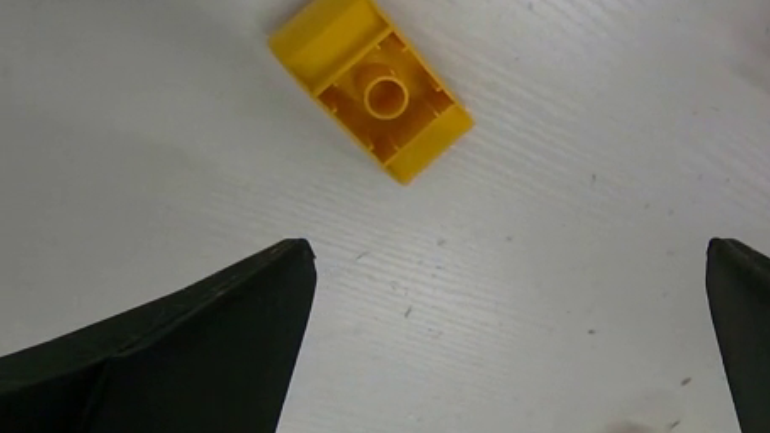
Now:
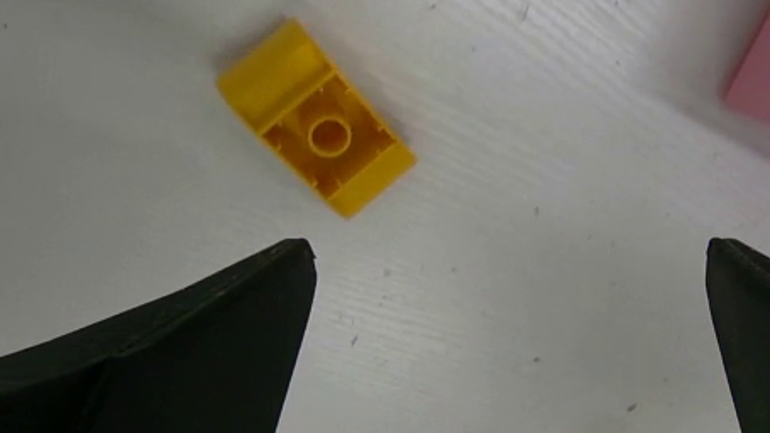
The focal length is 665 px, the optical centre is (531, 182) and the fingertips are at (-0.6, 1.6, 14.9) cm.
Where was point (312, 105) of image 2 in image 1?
[368, 65]
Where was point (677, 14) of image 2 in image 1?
out of view
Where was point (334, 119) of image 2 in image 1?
[390, 79]
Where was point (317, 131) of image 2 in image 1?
[373, 91]
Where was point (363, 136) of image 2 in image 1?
[420, 96]
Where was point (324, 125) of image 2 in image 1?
[381, 85]
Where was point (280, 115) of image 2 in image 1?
[335, 76]
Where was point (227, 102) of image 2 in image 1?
[281, 62]
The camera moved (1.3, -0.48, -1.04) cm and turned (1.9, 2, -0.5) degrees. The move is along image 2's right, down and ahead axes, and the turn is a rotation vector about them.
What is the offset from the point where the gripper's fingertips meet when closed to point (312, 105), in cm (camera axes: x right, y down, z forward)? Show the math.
In image 1: (368, 65)
Lens distortion: small
Corrected for the turn = (368, 65) rotated by (-1.9, -2, 0.5) degrees = (345, 85)
Shift in x = 345 - 312 = 33 px
Pixels from centre = 345 - 531 = -186 px
Depth = (focal length · move right - pixels from centre · move ahead) / shift = (665 · 1.3 - (-186) · (-1.04)) / 33 = (864.5 - 193.44) / 33 = 671.06 / 33 = 20.3 cm
Right of the camera = (x - centre x) · depth / focal length = (312 - 531) · 20.3 / 665 = -6.7 cm
Down from the camera = (y - centre y) · depth / focal length = (105 - 182) · 20.3 / 665 = -2.4 cm
Offset = (right, down, depth) - fingertips = (-6.7, -2.4, 20.3) - (-0.6, 1.6, 14.9) = (-6.1, -4.0, 5.4) cm
Between the fingers? no
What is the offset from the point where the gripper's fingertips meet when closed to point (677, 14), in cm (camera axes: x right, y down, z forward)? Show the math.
In image 1: out of view, so can't triangulate
Depth ≈ 26.7 cm
Right of the camera = (x - centre x) · depth / focal length = (677 - 531) · 26.7 / 665 = 5.9 cm
Down from the camera = (y - centre y) · depth / focal length = (14 - 182) · 26.7 / 665 = -6.7 cm
Offset = (right, down, depth) - fingertips = (5.9, -6.7, 26.7) - (-0.6, 1.6, 14.9) = (6.5, -8.3, 11.8) cm
Between the fingers? no
